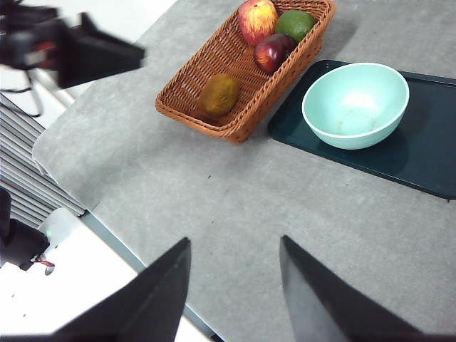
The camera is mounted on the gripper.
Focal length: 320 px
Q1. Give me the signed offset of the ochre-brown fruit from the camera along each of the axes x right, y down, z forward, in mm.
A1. (-23, -117, 493)

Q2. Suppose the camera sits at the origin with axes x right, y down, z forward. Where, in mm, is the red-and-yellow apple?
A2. (41, -252, 536)

